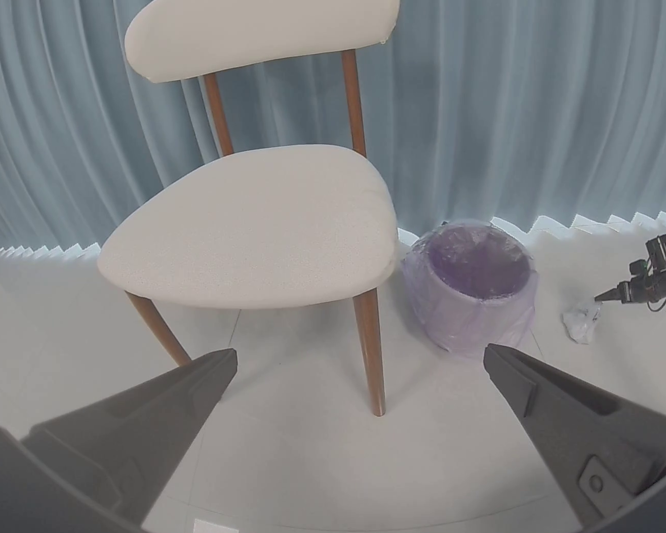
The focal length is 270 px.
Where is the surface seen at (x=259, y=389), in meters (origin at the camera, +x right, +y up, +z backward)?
(-0.175, -0.294, -0.612)

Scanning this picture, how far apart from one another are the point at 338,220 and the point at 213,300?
0.152m

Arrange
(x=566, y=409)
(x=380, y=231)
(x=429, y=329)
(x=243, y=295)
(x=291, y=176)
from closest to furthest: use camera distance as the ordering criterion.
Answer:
(x=566, y=409) → (x=243, y=295) → (x=380, y=231) → (x=291, y=176) → (x=429, y=329)

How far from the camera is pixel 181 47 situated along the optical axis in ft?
1.044

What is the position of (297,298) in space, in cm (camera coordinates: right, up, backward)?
(-3.2, -2.9, -24.1)

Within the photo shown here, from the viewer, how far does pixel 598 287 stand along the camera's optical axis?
2.006ft

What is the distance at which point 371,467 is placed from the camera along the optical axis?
0.463 m

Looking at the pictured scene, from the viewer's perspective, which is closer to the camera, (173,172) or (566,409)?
(566,409)

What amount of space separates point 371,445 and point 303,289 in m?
0.440

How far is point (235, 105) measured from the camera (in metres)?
0.571

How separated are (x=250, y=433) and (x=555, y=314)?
0.823 meters

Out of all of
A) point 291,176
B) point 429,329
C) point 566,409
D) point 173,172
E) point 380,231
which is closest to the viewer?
point 566,409

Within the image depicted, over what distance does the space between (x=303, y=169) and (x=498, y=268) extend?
1.497 feet

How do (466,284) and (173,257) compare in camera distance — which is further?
(466,284)

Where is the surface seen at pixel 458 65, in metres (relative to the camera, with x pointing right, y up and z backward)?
(0.316, 0.499, -0.507)

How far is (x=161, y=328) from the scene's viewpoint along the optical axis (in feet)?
1.177

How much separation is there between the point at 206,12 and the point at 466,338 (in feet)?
2.415

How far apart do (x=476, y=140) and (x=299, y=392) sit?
78.4 centimetres

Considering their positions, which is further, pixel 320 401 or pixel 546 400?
pixel 320 401

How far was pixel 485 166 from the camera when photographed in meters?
0.636

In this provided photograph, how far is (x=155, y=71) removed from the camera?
0.337 meters

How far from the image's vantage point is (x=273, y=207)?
1.065 feet

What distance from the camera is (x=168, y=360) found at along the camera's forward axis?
25.78 inches
